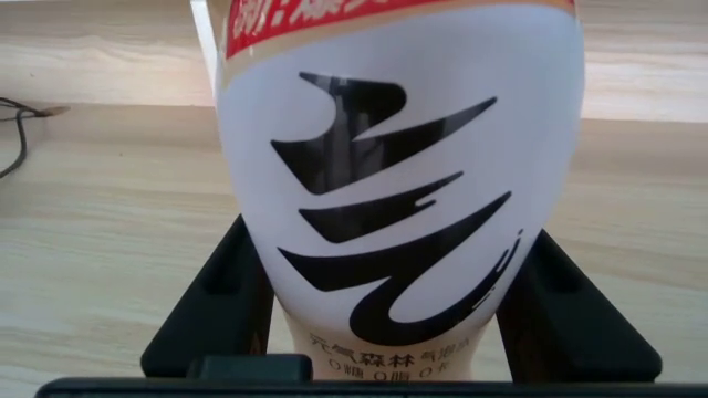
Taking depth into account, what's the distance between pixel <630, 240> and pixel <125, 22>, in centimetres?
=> 63.5 centimetres.
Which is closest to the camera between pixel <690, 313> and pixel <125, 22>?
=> Pixel <690, 313>.
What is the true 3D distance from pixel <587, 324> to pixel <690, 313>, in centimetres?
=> 22.5 centimetres.
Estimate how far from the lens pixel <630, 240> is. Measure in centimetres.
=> 27.3 centimetres.
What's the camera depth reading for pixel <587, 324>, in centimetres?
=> 7.0 centimetres.
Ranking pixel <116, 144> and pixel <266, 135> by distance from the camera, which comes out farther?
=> Pixel <116, 144>.
